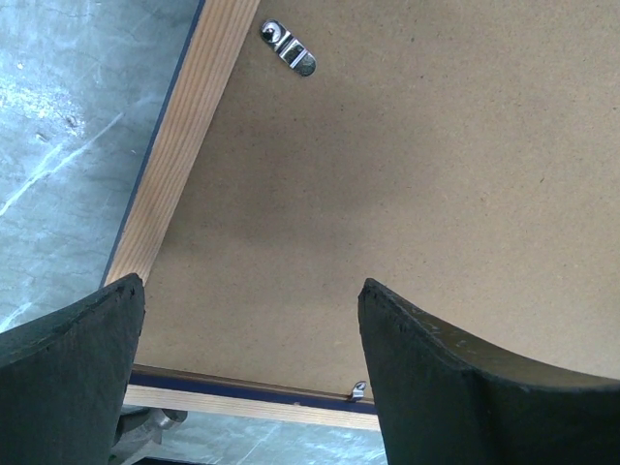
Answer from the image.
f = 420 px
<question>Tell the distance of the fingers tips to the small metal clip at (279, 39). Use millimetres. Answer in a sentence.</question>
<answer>The distance separating the small metal clip at (279, 39) from the fingertips is 87 millimetres.</answer>
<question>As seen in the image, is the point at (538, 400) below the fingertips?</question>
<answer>Yes.</answer>
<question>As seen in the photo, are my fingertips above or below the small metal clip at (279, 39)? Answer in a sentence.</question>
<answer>In the photo, the fingertips are below the small metal clip at (279, 39).</answer>
